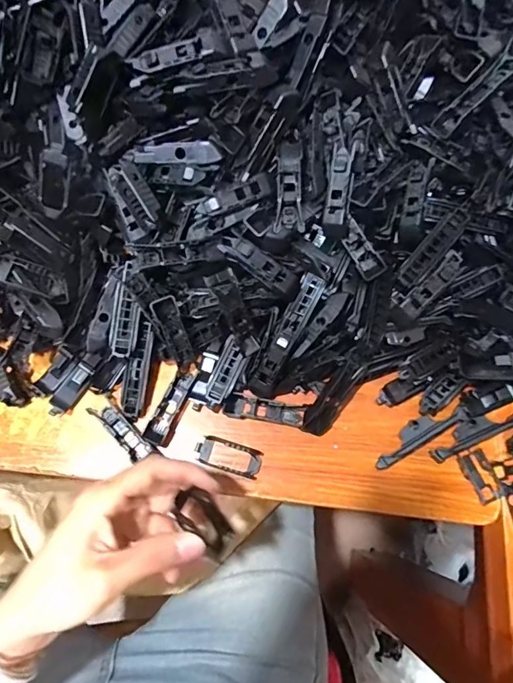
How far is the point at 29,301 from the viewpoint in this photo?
1.052 feet

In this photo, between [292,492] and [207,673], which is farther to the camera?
[207,673]

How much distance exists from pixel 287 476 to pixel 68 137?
290 millimetres

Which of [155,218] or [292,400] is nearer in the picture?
[155,218]

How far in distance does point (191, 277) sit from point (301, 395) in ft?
0.432

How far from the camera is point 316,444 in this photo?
13.55 inches

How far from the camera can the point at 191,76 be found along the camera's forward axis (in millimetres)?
277

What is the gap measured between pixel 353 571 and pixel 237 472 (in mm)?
636

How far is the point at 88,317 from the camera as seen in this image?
0.340 meters

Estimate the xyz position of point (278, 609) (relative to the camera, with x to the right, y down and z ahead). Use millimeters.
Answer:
(21, 253, 405)

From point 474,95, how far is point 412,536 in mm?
754

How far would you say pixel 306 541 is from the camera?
1.500 feet

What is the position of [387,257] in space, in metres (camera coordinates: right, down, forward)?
(0.105, -0.067, 0.345)

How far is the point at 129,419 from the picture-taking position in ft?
1.110

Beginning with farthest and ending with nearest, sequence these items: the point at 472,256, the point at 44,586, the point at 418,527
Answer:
the point at 418,527, the point at 472,256, the point at 44,586

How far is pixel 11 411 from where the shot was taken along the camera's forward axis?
1.118 ft

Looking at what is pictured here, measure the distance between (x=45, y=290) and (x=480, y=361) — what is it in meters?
0.342

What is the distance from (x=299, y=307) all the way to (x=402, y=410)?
0.391ft

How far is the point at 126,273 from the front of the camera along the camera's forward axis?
1.084 feet

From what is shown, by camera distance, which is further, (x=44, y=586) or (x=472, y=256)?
(x=472, y=256)

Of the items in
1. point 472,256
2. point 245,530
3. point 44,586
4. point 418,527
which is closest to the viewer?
point 44,586

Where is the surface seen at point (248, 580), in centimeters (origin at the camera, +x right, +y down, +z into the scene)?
(-0.7, 23.5, 42.3)

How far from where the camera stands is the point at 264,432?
0.346 meters
